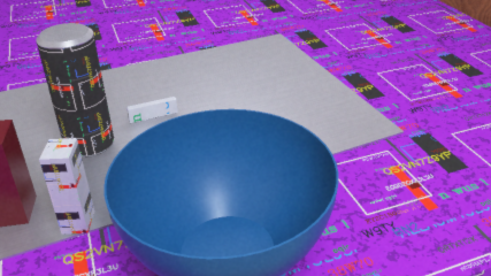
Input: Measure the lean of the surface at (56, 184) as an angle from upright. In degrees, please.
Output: approximately 0°
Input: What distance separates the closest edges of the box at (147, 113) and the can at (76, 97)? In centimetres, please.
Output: approximately 2.8cm
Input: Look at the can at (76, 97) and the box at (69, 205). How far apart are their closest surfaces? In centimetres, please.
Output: approximately 8.1cm
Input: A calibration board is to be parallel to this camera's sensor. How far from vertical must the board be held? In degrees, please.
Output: approximately 35°
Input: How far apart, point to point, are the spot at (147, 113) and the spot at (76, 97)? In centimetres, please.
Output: approximately 11.2cm
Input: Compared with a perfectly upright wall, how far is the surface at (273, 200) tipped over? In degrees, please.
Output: approximately 42°
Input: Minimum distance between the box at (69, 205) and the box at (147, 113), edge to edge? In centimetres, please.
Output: approximately 14.8cm
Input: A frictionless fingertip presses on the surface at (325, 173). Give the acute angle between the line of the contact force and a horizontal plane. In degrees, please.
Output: approximately 11°
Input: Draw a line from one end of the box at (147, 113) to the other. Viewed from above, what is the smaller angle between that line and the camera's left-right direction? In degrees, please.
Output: approximately 22°
